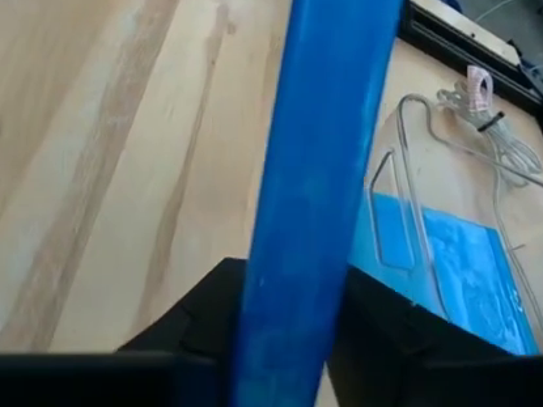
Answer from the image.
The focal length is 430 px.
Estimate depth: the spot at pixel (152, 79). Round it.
31 centimeters
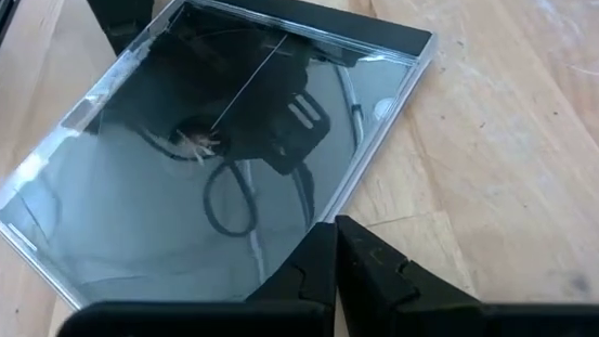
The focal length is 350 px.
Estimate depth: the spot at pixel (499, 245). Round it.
10 centimeters
